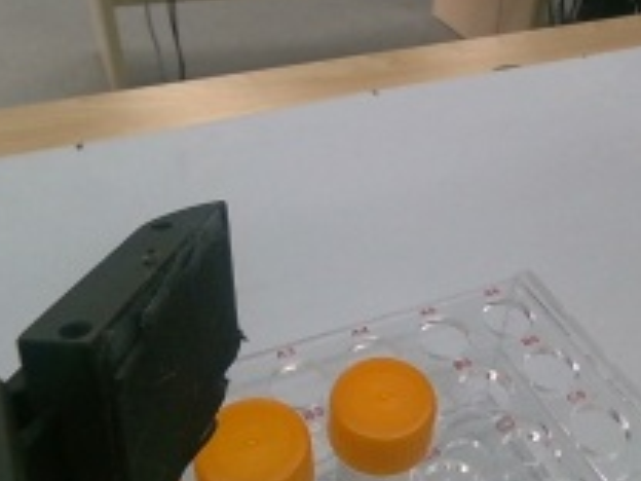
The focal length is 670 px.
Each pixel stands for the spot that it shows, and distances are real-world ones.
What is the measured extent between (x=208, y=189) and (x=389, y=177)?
0.106 m

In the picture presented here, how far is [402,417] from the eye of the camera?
0.415 ft

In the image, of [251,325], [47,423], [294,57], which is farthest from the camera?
[294,57]

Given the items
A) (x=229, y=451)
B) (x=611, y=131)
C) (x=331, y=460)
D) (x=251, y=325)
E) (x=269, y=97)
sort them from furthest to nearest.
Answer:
(x=269, y=97), (x=611, y=131), (x=251, y=325), (x=331, y=460), (x=229, y=451)

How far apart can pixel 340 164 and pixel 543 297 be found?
0.701ft

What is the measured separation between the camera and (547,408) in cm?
18.8

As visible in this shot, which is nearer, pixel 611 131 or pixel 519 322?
pixel 519 322

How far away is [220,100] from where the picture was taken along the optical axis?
51.1 centimetres

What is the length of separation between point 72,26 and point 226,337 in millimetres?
2496

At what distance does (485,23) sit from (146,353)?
2230mm

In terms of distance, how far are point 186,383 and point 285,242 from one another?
0.901ft

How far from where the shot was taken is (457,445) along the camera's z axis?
0.180 metres

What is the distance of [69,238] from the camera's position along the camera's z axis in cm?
35.9

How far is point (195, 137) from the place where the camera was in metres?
0.437

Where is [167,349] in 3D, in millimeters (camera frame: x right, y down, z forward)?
(-17, 12, 78)

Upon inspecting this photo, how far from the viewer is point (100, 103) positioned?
0.506 metres

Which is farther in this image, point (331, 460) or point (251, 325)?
point (251, 325)

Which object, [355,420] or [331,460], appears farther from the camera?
[331,460]

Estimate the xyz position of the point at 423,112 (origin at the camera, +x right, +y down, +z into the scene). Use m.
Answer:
(0.073, -0.090, 0.465)

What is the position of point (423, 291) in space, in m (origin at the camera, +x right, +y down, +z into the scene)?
(0.051, 0.025, 0.326)

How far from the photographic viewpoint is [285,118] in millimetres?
457

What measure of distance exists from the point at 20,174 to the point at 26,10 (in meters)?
2.316

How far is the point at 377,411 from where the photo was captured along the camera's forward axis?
0.418 ft
